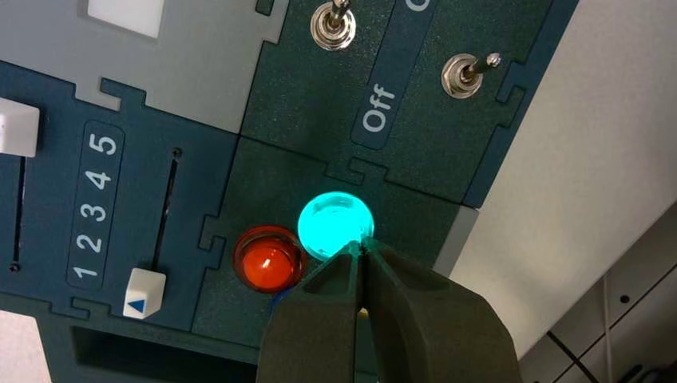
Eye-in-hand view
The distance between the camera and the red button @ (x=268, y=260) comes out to 14.6 cm.
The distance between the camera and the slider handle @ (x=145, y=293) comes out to 14.1 cm.
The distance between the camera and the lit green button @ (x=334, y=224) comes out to 14.4 cm.
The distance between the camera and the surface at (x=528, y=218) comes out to 25.4 cm.
